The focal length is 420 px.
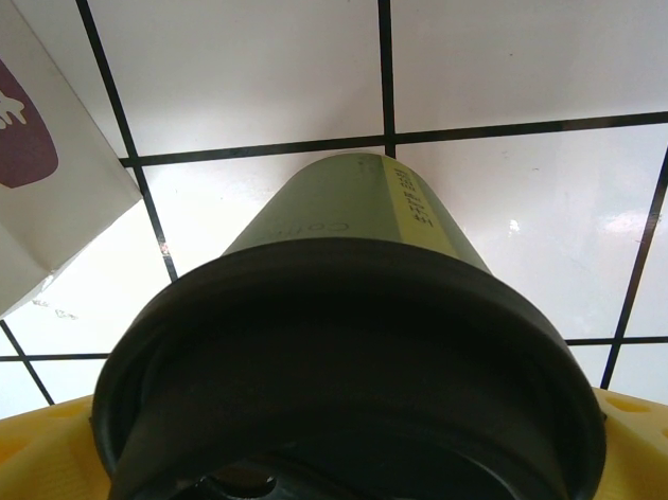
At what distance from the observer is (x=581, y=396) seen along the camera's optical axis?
6.3 centimetres

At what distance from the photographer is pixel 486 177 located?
15.8 centimetres

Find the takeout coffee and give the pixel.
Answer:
(350,214)

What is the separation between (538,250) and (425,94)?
79mm

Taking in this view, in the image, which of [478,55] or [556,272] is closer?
[478,55]

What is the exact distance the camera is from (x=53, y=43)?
0.480ft

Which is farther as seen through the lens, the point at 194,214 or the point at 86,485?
the point at 194,214

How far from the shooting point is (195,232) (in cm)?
17.8

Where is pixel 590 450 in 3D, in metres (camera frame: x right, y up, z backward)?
(0.042, -0.033, -0.068)

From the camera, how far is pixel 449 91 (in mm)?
145

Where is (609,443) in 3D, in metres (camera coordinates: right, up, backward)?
(0.047, -0.033, -0.071)

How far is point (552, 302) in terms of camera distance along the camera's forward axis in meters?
0.183

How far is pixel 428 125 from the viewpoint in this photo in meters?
0.151

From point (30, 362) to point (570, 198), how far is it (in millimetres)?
276

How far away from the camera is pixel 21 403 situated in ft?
0.792

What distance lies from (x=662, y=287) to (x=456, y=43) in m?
0.135

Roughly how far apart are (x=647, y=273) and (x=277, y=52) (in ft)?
0.562

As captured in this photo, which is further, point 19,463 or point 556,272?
point 556,272
